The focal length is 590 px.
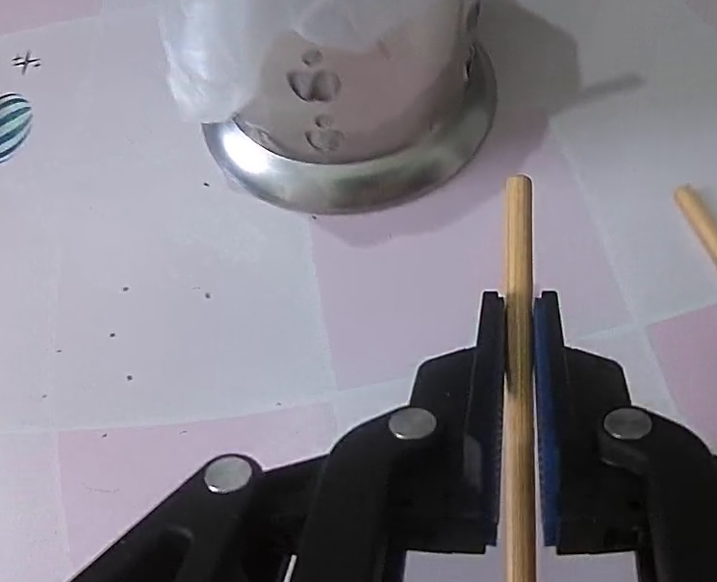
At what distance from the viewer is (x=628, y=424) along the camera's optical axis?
76mm

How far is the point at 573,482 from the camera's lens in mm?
73

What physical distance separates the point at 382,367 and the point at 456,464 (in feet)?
0.34

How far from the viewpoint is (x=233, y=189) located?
0.696 ft

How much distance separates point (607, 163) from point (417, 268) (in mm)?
85

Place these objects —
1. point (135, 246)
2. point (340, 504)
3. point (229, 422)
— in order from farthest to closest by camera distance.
point (135, 246) → point (229, 422) → point (340, 504)

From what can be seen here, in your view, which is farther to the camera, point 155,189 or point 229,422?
point 155,189

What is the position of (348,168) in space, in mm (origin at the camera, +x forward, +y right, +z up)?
(198, -4, 41)

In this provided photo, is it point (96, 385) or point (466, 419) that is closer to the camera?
point (466, 419)

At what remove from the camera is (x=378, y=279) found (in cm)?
19.4

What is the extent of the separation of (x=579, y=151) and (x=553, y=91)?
0.03 m

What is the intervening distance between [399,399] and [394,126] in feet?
0.28

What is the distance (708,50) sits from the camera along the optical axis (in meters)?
0.23

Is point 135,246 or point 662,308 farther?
point 135,246

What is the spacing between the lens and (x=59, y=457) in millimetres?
176

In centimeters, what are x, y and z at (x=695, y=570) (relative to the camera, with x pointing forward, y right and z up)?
(5.2, 3.3, -3.3)

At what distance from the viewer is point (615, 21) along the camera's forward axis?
23.6 cm

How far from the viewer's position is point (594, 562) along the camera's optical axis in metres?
0.15

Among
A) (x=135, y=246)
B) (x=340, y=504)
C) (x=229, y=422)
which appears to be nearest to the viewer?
(x=340, y=504)

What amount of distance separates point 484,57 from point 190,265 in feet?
0.47

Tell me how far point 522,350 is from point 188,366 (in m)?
0.11

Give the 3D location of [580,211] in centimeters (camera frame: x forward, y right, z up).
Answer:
(19.7, 7.8, 2.7)

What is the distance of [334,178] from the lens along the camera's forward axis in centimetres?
19.9
